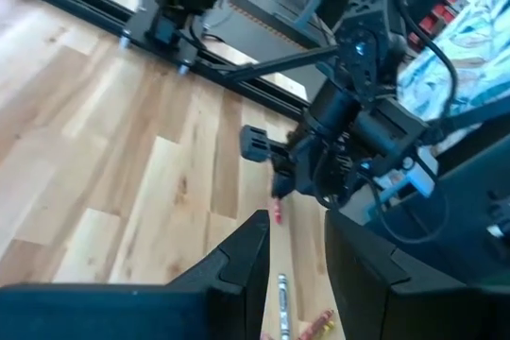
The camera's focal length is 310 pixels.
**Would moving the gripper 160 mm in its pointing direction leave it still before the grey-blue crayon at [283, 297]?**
Yes.

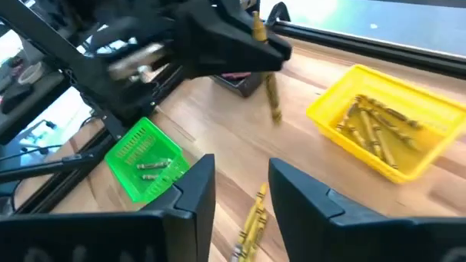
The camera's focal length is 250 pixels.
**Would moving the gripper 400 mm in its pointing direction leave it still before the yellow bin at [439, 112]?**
No.

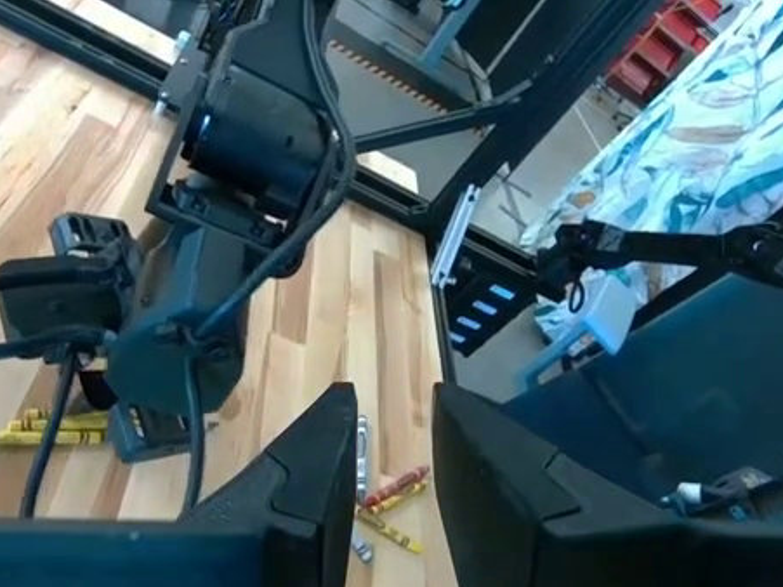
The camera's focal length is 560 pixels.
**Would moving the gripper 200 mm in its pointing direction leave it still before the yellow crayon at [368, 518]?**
Yes.

